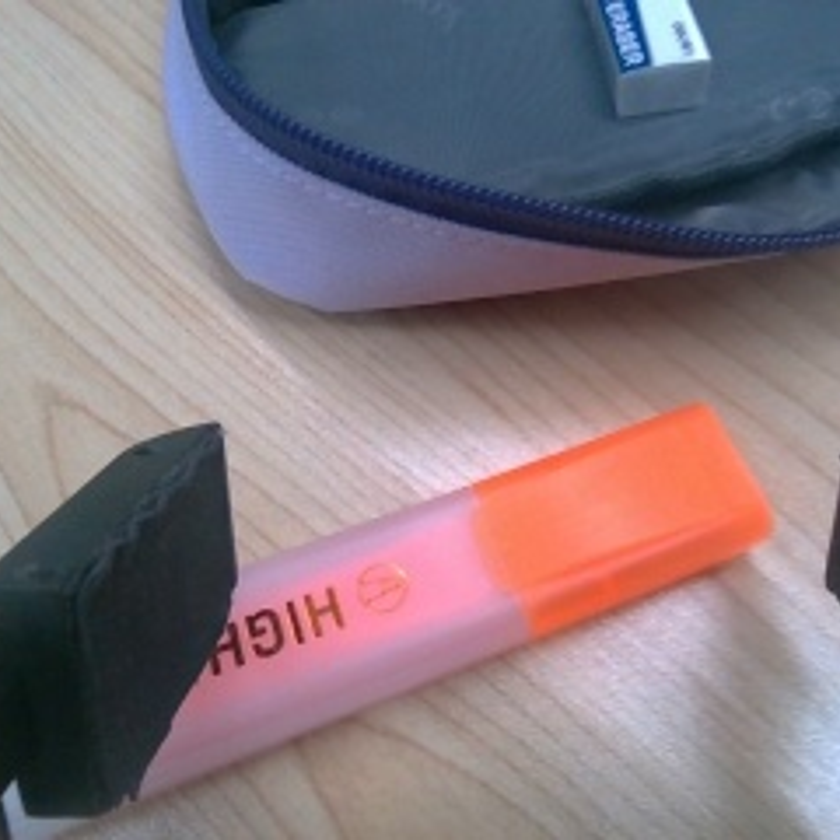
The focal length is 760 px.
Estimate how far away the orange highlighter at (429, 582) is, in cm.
10.9
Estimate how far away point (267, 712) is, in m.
0.099
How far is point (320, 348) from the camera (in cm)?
14.0
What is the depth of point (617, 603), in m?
0.109
